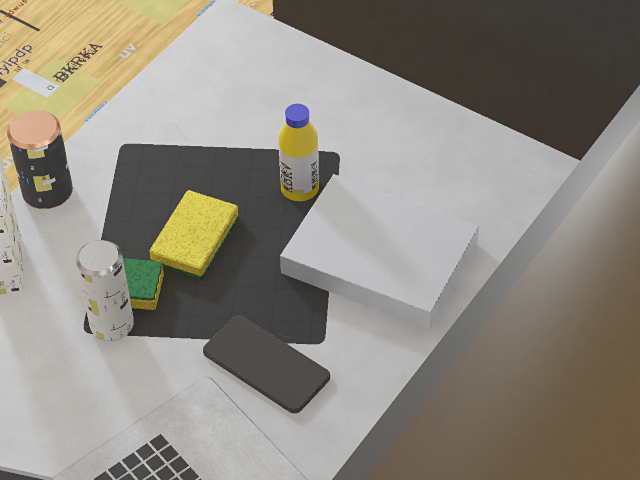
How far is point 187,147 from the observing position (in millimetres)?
2073

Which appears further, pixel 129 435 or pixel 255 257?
pixel 255 257

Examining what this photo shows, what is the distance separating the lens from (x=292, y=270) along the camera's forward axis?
1.919 metres

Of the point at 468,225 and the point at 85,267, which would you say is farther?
the point at 468,225

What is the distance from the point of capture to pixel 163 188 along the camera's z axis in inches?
79.83

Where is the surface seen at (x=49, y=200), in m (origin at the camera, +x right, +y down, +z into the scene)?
(-0.346, -0.050, 1.992)

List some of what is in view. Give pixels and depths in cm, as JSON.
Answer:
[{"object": "phone", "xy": [266, 364], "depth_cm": 183.8}]

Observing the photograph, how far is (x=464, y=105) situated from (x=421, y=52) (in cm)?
10.3

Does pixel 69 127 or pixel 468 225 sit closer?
pixel 468 225

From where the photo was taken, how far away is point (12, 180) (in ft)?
10.442

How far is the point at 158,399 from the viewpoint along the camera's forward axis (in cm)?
182.0

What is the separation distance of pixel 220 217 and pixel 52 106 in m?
1.446

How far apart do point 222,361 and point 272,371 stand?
61 mm

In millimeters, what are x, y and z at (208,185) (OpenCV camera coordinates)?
(-145, -71, 2030)

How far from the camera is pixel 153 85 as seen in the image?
2.149 m

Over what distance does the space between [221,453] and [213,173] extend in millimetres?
436

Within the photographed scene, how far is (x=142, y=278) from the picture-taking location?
190.1 centimetres

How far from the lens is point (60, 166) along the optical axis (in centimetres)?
196.3
